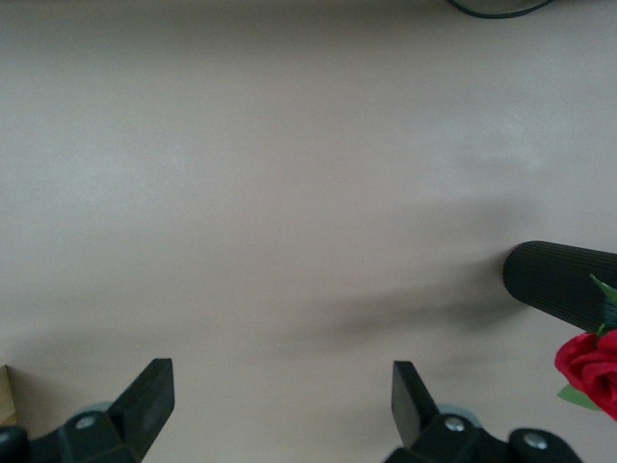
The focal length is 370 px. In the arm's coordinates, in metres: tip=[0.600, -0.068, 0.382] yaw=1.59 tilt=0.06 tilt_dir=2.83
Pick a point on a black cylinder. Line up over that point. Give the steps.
Black cylinder: pixel (547, 277)
Spot straight below the gripper: (295, 259)
Offset right in the picture ≈ 0.314 m
Offset up in the picture ≈ -0.014 m
Picture right, in the arm's axes = (cos(yaw), sin(yaw)) = (cos(1.59), sin(1.59)) = (-0.019, 1.000)
Picture up, in the arm's axes = (-sin(yaw), cos(yaw)) = (-1.000, -0.019)
Move = offset right × picture right + offset up × picture up = 0.314 × (-0.019, 1.000) + (-0.014) × (-1.000, -0.019) = (0.008, 0.314) m
New position = tip + move = (0.600, -0.068) + (0.008, 0.314) = (0.608, 0.246) m
Length of the move = √(0.008² + 0.314²) = 0.314 m
Already lined up (within 0.02 m)? 0.314 ≥ 0.02, so no
